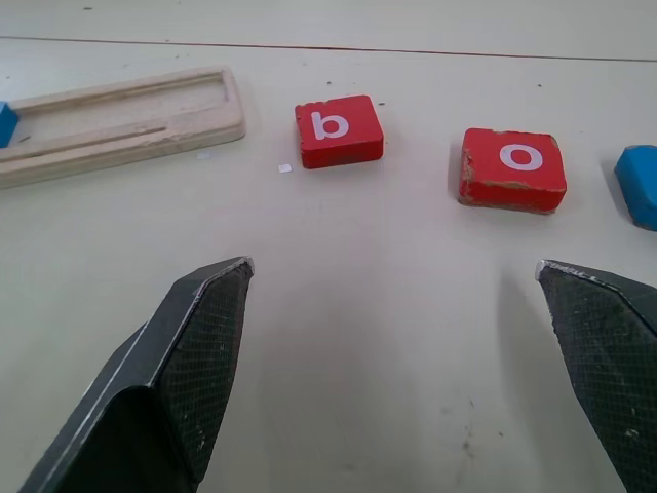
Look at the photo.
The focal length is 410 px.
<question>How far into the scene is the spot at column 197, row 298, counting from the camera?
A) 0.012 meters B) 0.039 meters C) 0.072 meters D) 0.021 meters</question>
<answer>C</answer>
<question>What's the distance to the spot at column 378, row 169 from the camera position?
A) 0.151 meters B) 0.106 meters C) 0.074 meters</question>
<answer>A</answer>
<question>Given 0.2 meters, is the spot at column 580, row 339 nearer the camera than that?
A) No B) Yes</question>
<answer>B</answer>
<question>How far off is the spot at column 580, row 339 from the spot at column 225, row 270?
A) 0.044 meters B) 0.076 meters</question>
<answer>B</answer>
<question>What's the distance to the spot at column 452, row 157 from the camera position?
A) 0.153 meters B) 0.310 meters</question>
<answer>A</answer>
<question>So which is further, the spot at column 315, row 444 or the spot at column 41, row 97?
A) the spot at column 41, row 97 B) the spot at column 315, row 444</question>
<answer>A</answer>
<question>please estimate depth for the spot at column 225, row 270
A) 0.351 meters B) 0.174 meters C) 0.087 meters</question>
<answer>C</answer>
